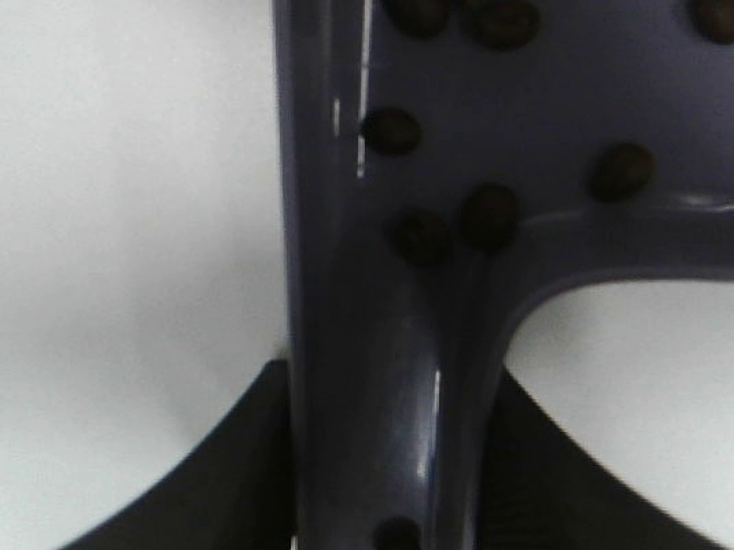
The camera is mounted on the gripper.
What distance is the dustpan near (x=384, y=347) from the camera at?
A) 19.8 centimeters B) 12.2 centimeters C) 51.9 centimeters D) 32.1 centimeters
B
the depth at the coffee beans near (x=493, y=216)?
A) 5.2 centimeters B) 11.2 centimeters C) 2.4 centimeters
B
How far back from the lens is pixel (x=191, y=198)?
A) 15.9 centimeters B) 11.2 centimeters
B
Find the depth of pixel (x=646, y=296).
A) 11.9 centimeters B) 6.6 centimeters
A
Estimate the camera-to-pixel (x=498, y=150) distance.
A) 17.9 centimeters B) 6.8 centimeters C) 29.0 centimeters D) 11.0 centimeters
D
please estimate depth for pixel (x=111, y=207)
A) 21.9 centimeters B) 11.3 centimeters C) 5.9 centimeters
B
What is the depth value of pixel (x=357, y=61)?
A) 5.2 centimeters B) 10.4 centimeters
B
